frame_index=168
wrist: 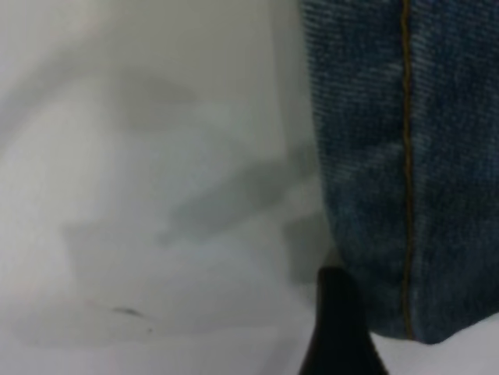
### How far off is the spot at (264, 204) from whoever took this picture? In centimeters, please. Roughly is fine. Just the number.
12

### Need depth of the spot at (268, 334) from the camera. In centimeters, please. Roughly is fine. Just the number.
13

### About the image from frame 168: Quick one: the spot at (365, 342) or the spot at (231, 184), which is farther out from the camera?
spot at (231, 184)

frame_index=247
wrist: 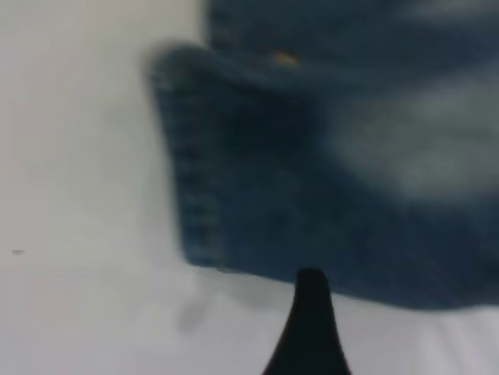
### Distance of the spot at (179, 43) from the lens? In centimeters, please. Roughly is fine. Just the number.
36

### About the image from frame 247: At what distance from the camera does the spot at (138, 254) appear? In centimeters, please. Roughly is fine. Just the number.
36

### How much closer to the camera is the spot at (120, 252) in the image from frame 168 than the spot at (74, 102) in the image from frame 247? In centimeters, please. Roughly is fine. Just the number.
25

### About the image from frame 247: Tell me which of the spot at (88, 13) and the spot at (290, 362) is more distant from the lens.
spot at (88, 13)

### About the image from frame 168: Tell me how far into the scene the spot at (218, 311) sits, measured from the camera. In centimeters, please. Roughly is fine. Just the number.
13

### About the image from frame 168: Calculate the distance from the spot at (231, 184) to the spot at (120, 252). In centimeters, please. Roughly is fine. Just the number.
3

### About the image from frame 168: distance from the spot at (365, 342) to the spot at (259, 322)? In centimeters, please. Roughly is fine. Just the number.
5

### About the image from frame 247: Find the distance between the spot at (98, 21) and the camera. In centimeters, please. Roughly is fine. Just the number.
38

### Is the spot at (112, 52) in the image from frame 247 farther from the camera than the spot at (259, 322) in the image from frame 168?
yes

